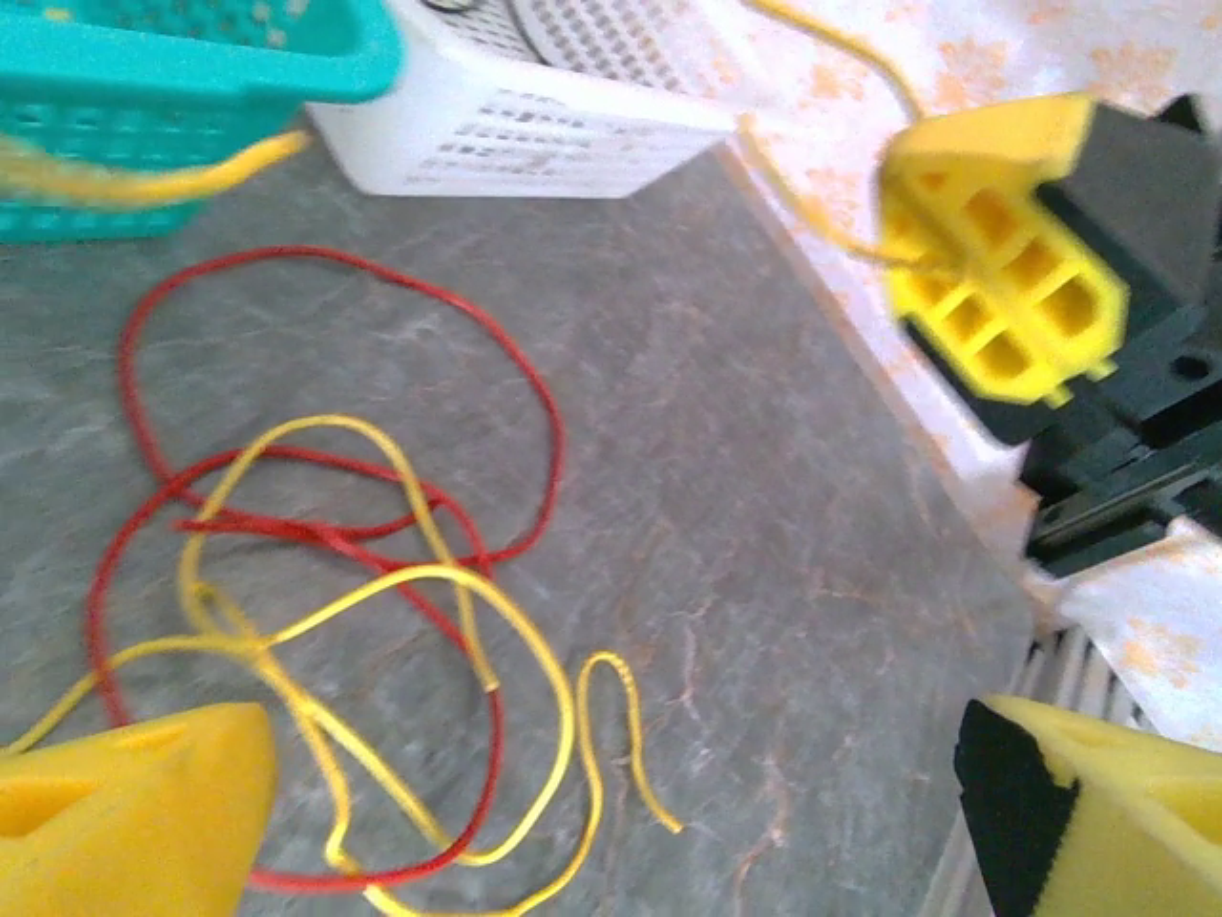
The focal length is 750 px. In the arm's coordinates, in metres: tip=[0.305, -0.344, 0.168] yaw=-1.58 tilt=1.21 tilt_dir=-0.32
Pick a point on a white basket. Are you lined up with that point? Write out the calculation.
White basket: pixel (478, 123)
Going straight down, the gripper lands at: (261, 876)
Error right in the picture: about -0.006 m, ignoring height (the point only appears right of the landing spot because of the viewpoint)
Error up in the picture: about 0.249 m
Picture right, in the arm's axes = (cos(yaw), sin(yaw)) = (cos(-1.58), sin(-1.58)) = (-0.009, -1.000)
Picture up, in the arm's axes = (-sin(yaw), cos(yaw)) = (1.000, -0.009)
Move = error right * picture right + error up * picture up = -0.006 * (-0.009, -1.000) + 0.249 * (1.000, -0.009) = (0.249, 0.004) m
Goal = tip + move = (0.305, -0.344) + (0.249, 0.004) = (0.554, -0.340) m
Length of the move = sqrt(0.249^2 + 0.004^2) = 0.249 m
Lined up (within 0.02 m)? 0.249 >= 0.02, so no
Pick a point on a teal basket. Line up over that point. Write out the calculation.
Teal basket: pixel (128, 85)
Going straight down, the gripper lands at: (261, 876)
Error right in the picture: about -0.092 m
Error up in the picture: about 0.129 m
Picture right, in the arm's axes = (cos(yaw), sin(yaw)) = (cos(-1.58), sin(-1.58)) = (-0.009, -1.000)
Picture up, in the arm's axes = (-sin(yaw), cos(yaw)) = (1.000, -0.009)
Move = error right * picture right + error up * picture up = -0.092 * (-0.009, -1.000) + 0.129 * (1.000, -0.009) = (0.130, 0.091) m
Goal = tip + move = (0.305, -0.344) + (0.130, 0.091) = (0.435, -0.253) m
Length of the move = sqrt(0.130^2 + 0.091^2) = 0.159 m
Lined up before the move (within 0.02 m)? 0.159 >= 0.02, so no
